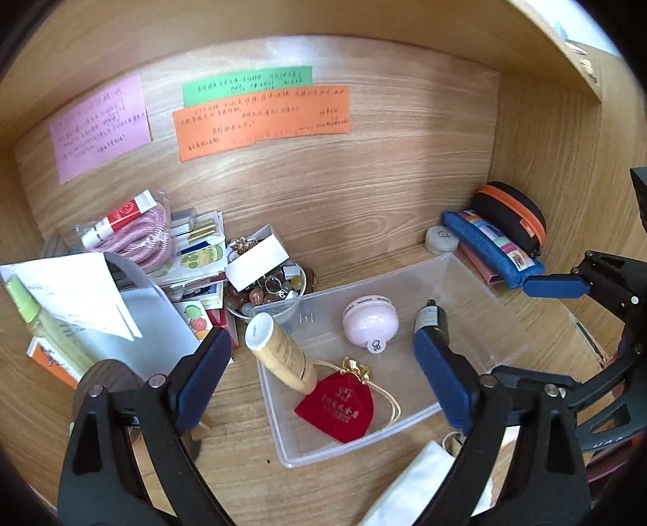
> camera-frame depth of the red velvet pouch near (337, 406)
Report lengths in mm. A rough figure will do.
About 210mm.
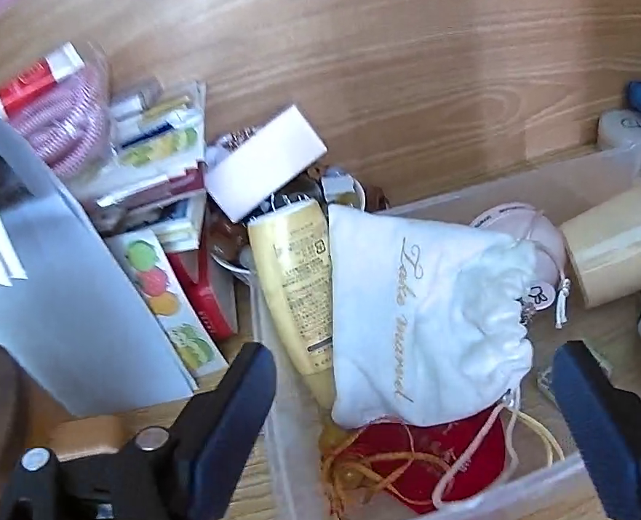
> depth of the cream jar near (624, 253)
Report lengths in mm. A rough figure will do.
About 194mm.
